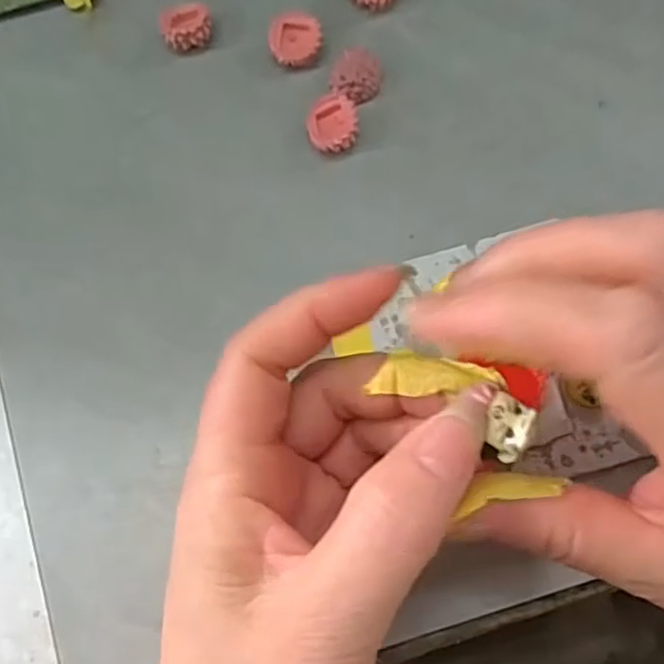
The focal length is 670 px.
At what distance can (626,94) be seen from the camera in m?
0.263

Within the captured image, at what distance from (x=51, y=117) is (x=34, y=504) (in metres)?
0.153

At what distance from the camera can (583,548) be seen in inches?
6.29

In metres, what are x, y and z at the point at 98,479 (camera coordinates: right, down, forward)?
(-0.083, 0.052, 0.230)

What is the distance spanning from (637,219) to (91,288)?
0.184 m

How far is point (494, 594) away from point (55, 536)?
151 mm

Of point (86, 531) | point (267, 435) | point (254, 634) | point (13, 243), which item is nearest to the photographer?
point (254, 634)

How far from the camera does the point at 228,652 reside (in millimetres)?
149

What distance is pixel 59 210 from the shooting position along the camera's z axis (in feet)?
0.851

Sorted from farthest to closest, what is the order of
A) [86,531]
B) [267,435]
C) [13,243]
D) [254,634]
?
1. [13,243]
2. [86,531]
3. [267,435]
4. [254,634]

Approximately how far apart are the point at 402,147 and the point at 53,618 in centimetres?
21.1

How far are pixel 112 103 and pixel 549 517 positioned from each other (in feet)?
0.739

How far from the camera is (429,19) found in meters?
0.276

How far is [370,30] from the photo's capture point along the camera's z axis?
0.276 m

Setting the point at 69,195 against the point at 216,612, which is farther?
the point at 69,195

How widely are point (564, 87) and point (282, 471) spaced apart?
0.186 metres

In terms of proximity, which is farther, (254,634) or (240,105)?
(240,105)

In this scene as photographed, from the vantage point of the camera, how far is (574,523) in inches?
6.29

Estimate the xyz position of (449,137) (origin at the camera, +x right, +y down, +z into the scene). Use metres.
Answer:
(0.044, -0.073, 0.262)

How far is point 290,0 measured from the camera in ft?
0.927

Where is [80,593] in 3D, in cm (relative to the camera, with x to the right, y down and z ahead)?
(-8.6, 9.0, 21.9)

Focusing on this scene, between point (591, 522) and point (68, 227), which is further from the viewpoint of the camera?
point (68, 227)

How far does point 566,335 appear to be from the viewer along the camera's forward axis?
0.454 ft
